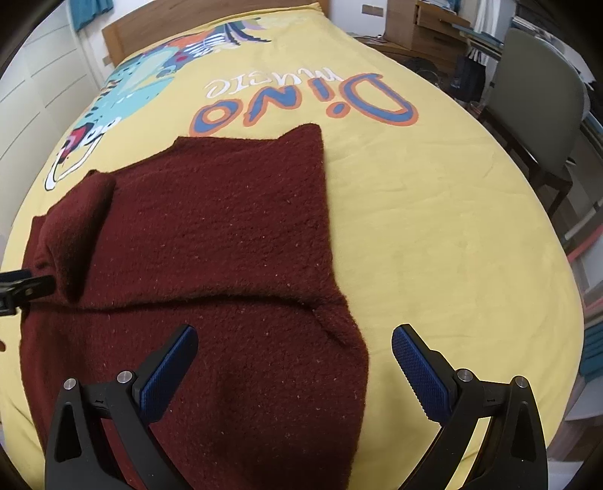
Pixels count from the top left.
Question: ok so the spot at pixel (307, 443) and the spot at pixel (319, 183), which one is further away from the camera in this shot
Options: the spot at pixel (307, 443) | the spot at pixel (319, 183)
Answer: the spot at pixel (319, 183)

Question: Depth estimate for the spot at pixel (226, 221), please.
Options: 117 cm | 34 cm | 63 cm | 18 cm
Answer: 18 cm

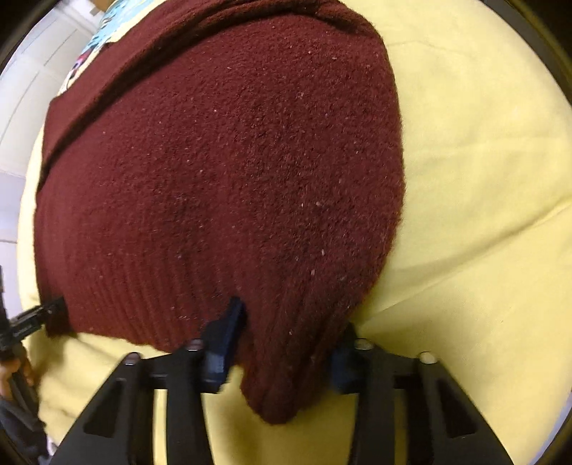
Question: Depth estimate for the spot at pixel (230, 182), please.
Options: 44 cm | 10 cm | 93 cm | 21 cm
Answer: 10 cm

